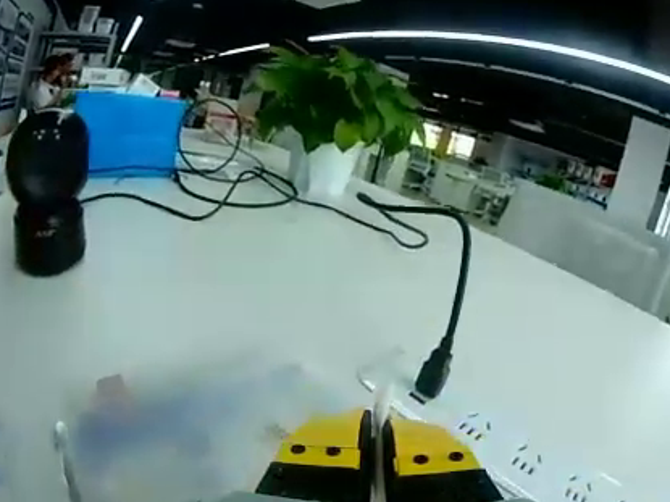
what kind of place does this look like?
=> an open-plan office
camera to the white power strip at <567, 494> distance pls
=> Roughly 0.128 metres
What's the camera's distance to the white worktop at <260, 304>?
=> Roughly 0.281 metres
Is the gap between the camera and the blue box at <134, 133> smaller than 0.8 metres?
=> Yes
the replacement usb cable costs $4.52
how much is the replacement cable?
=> $4.52
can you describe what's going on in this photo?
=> a gripper with yellow and black jaws is reaching over a white surface, close to a black cable with a plug on its end. further back there's a leafy plant in a white pot, a bright blue box and a rounded black device. behind all that is a big room with long ceiling lights and shelves.
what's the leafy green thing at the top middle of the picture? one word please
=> plant
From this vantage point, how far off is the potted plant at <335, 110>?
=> Roughly 0.583 metres
